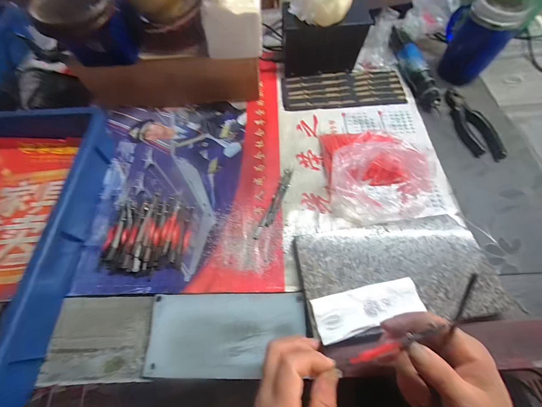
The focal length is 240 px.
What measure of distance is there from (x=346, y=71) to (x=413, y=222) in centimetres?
36.3

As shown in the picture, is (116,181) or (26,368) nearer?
(26,368)

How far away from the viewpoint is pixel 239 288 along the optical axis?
0.331 metres

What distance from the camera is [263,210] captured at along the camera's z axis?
387 millimetres

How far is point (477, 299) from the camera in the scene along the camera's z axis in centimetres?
29.4

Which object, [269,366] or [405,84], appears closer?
[269,366]

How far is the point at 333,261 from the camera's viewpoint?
1.057 ft

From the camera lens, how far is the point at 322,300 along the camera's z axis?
0.297 m

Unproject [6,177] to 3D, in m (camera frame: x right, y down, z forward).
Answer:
(-0.478, -0.048, 0.434)

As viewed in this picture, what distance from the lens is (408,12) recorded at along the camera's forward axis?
525 millimetres

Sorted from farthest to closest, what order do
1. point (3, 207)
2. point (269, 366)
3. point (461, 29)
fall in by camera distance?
point (461, 29)
point (3, 207)
point (269, 366)

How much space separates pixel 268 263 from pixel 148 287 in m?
0.171

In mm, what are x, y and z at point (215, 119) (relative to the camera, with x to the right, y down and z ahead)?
(-111, -169, 483)

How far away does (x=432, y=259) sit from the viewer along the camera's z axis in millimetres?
315

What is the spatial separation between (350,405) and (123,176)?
52.1 cm

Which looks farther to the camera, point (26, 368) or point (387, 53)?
point (387, 53)

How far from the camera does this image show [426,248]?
324mm

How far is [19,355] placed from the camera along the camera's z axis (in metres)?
0.262

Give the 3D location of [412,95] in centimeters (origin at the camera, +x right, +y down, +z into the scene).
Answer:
(28.7, -21.9, 48.5)

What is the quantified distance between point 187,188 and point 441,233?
1.292 ft

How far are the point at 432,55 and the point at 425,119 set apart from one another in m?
0.215

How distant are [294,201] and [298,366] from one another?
0.238 metres

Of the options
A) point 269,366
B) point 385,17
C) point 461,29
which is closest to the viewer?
point 269,366
